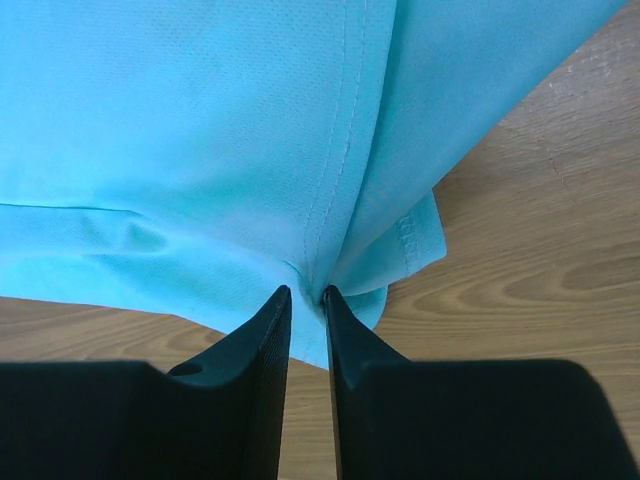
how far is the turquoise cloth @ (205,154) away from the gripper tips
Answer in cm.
Distance from the claw tips to the turquoise cloth @ (205,154) is estimated at 6.6 cm.
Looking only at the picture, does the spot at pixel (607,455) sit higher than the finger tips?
No.
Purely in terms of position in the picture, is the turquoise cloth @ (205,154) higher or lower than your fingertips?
In the picture, the turquoise cloth @ (205,154) appears higher than the fingertips.
